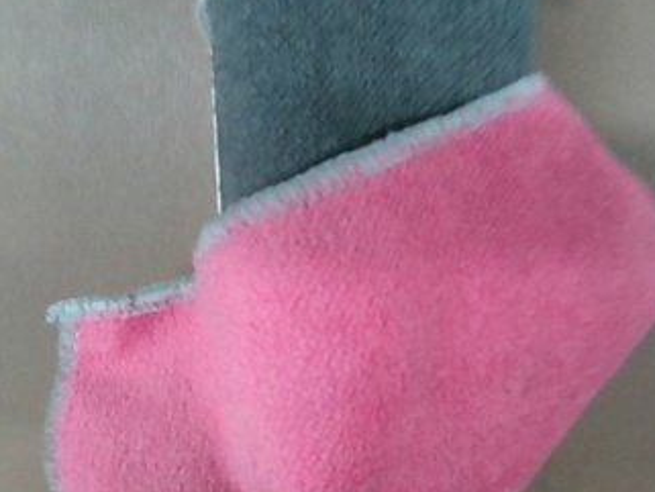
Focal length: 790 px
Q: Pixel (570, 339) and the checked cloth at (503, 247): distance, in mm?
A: There isn't a checked cloth in this view.
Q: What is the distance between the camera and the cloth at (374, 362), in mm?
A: 158 millimetres
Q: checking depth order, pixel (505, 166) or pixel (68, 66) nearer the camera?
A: pixel (505, 166)
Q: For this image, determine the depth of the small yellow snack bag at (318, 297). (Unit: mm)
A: I can't answer that: there isn't a small yellow snack bag in the photo.
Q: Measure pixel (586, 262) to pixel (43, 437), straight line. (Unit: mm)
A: 222 millimetres
